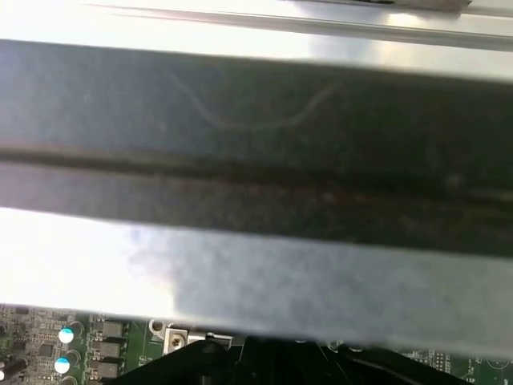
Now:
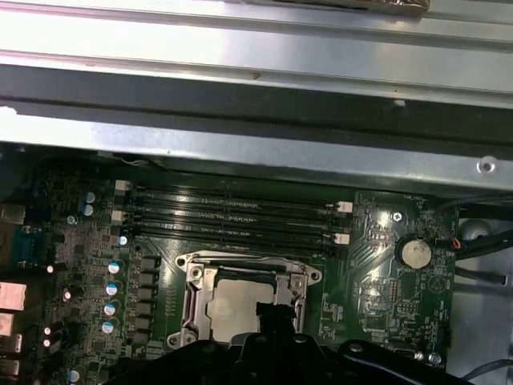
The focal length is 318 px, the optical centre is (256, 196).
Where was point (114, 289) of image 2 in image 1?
[66, 366]
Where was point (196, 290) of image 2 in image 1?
hidden
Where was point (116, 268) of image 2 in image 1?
[70, 336]
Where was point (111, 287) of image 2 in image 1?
[63, 362]
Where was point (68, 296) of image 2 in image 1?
[2, 376]
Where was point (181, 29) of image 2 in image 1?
[163, 26]
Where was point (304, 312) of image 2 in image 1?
out of view
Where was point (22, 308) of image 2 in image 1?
out of view
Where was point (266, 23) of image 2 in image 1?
[269, 20]
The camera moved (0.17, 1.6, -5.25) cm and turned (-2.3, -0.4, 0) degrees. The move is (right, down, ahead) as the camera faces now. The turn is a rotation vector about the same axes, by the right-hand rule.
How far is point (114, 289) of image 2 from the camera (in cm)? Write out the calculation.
Same point in image 1: (66, 366)
Lens distortion: small
With the camera's turn undone = (66, 366) rotated by (2.3, 0.4, 0) degrees = (73, 349)
Disparity in y = 349 − 289 = 60 px
Pixels from centre = 349 − 196 = 153 px
Depth = (focal length × move down − pixels from centre × move ahead) ÷ disparity = (318 × 1.6 − 153 × (-5.25)) ÷ 60 = (508.8 − (-803.25)) ÷ 60 = 1312.05 ÷ 60 = 21.9 cm
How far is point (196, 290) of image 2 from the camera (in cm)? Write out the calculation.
Same point in image 1: hidden, so can't triangulate
Depth ≈ 21.8 cm
